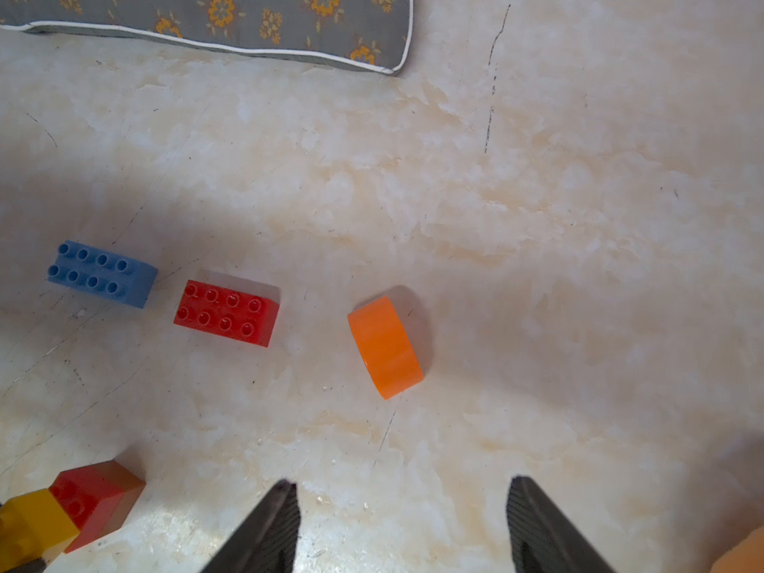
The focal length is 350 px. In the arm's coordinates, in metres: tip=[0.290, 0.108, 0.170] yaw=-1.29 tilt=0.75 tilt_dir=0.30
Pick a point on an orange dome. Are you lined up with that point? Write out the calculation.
Orange dome: at (385, 348)
Going straight down, the gripper lands at: (405, 453)
Gap right in the image ≈ -0.013 m
Gap up in the image ≈ 0.063 m
Image right, in the arm's axes = (cos(yaw), sin(yaw)) = (cos(-1.29), sin(-1.29)) = (0.277, -0.961)
Image up, in the arm's axes = (-sin(yaw), cos(yaw)) = (0.961, 0.277)
Move = gap right × image right + gap up × image up = -0.013 × (0.277, -0.961) + 0.063 × (0.961, 0.277) = (0.057, 0.030) m
Goal = tip + move = (0.290, 0.108) + (0.057, 0.030) = (0.347, 0.138) m
Distance to move = √(0.057² + 0.030²) = 0.064 m
Lined up (within 0.02 m)? 0.064 ≥ 0.02, so no
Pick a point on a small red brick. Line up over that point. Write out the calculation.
Small red brick: at (82, 492)
Going straight down, the gripper lands at: (405, 453)
Gap right in the image ≈ -0.194 m
Gap up in the image ≈ -0.020 m
Image right, in the arm's axes = (cos(yaw), sin(yaw)) = (cos(-1.29), sin(-1.29)) = (0.277, -0.961)
Image up, in the arm's axes = (-sin(yaw), cos(yaw)) = (0.961, 0.277)
Move = gap right × image right + gap up × image up = -0.194 × (0.277, -0.961) + (-0.020) × (0.961, 0.277) = (-0.073, 0.181) m
Goal = tip + move = (0.290, 0.108) + (-0.073, 0.181) = (0.217, 0.289) m
Distance to move = √((-0.073)² + 0.181²) = 0.195 m
Lined up already (within 0.02 m)? 0.195 ≥ 0.02, so no
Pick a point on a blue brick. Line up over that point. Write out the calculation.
Blue brick: at (102, 274)
Going straight down, the gripper lands at: (405, 453)
Gap right in the image ≈ -0.227 m
Gap up in the image ≈ 0.116 m
Image right, in the arm's axes = (cos(yaw), sin(yaw)) = (cos(-1.29), sin(-1.29)) = (0.277, -0.961)
Image up, in the arm's axes = (-sin(yaw), cos(yaw)) = (0.961, 0.277)
Move = gap right × image right + gap up × image up = -0.227 × (0.277, -0.961) + 0.116 × (0.961, 0.277) = (0.049, 0.250) m
Goal = tip + move = (0.290, 0.108) + (0.049, 0.250) = (0.339, 0.358) m
Distance to move = √(0.049² + 0.250²) = 0.255 m
Lined up already (within 0.02 m)? 0.255 ≥ 0.02, so no
